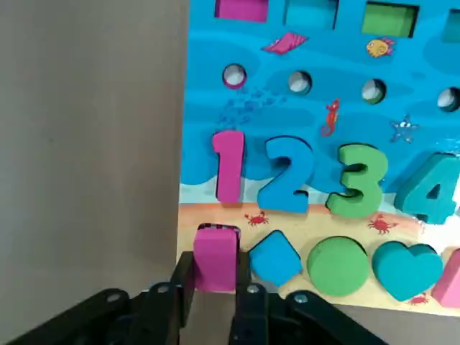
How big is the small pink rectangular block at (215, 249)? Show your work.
Physical span ≈ 3.6 cm
Endpoints: (212, 292), (217, 224)
Span in the image = √((217 - 212)² + (292 - 224)²) = 68 px
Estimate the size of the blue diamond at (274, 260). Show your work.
Physical span ≈ 2.8 cm
Endpoints: (259, 241), (289, 280)
Span in the image = √((289 - 259)² + (280 - 241)²) = 49 px
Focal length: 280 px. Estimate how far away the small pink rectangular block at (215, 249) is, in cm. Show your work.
Depth = focal length · physical span / span in the image = 280 · 3.6 / 68 = 14.8 cm
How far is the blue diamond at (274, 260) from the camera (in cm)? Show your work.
Depth = focal length · physical span / span in the image = 280 · 2.8 / 49 = 16.0 cm
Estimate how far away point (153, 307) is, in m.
0.094
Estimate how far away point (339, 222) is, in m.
0.149
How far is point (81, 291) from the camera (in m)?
0.175
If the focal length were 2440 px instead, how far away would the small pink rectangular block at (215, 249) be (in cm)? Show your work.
Depth = focal length · physical span / span in the image = 2440 · 3.6 / 68 = 129.2 cm
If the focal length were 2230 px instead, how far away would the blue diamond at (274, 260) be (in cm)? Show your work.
Depth = focal length · physical span / span in the image = 2230 · 2.8 / 49 = 127.4 cm
